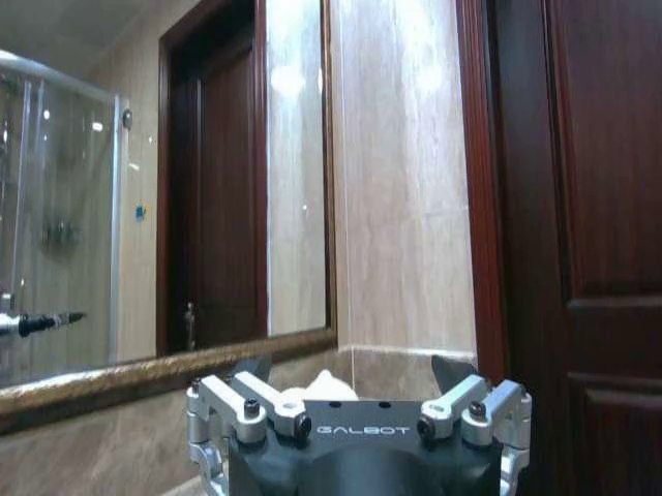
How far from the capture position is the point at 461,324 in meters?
0.89

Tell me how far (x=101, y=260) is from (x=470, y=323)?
201.6 cm

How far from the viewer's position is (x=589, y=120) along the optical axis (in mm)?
836

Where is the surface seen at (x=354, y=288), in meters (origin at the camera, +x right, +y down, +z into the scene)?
(0.062, 0.089, 1.078)

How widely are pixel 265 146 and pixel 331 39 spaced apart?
40.4 cm

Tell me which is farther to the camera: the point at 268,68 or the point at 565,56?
the point at 268,68

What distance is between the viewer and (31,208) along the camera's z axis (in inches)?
68.62

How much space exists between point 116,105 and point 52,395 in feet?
6.48

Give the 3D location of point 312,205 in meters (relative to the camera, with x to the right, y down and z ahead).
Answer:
(-0.078, -0.124, 1.209)

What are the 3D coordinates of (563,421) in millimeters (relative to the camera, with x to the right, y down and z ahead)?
(567, 316, 834)

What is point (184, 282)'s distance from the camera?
1710 millimetres

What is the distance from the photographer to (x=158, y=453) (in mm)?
559

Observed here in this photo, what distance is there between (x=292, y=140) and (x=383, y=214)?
45.7 centimetres

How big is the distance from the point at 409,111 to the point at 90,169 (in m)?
1.97

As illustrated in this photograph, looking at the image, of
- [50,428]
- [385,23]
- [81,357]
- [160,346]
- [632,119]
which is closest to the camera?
[50,428]

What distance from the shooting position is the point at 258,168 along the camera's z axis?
4.417ft

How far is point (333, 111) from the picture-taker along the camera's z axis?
1.12m

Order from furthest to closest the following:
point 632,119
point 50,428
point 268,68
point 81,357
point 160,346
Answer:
1. point 81,357
2. point 160,346
3. point 268,68
4. point 632,119
5. point 50,428

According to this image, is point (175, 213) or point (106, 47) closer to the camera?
point (175, 213)

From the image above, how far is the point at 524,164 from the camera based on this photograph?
911 mm

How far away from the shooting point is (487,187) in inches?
33.57

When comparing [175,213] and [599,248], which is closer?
[599,248]

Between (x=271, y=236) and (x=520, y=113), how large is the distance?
0.88m
